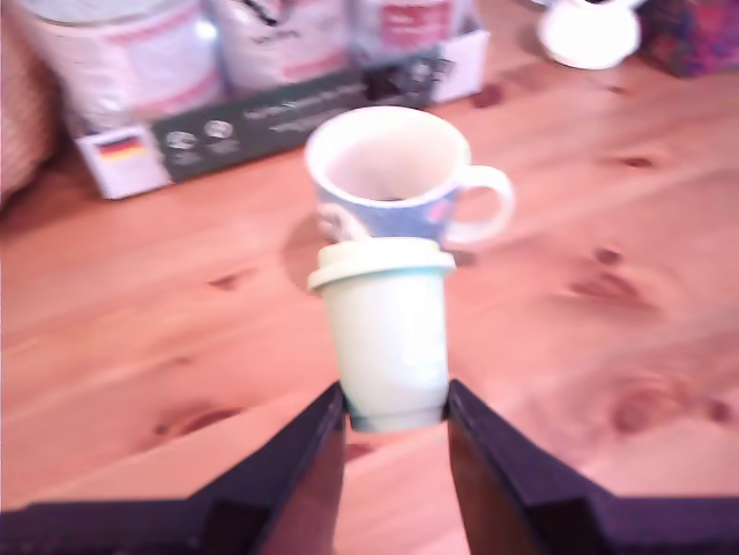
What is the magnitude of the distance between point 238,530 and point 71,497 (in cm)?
22.3

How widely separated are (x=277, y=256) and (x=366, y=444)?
136 mm

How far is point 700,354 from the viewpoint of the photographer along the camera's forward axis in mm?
284

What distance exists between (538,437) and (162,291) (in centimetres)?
22.6

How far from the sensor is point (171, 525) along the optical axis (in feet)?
0.183

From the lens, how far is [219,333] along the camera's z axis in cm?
29.7

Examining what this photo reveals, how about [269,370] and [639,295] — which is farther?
[639,295]

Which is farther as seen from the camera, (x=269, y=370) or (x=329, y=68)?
(x=329, y=68)

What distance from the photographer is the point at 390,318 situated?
0.111 m

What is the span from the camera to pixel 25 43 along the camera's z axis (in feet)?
1.116

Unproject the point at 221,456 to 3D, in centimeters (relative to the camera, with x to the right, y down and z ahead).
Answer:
(-7.0, 8.5, 25.2)

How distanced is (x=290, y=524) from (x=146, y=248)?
0.963ft

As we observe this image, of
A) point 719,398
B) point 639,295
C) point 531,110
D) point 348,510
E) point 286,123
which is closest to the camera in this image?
point 348,510

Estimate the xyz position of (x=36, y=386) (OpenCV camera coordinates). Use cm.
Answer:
(-17.4, 5.7, 27.7)

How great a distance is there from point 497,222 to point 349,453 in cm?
14.9

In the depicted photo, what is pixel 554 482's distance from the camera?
8.2cm

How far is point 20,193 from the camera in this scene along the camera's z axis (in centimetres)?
37.6

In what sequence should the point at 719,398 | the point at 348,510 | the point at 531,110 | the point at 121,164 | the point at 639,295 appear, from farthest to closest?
the point at 531,110, the point at 121,164, the point at 639,295, the point at 719,398, the point at 348,510

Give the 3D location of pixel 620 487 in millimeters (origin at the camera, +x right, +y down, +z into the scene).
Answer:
(115, 95, 241)

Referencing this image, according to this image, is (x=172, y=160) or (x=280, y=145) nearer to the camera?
(x=172, y=160)

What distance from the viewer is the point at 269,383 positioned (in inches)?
10.88

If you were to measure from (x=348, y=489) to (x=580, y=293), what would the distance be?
0.176m

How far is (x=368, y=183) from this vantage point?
32.7 cm
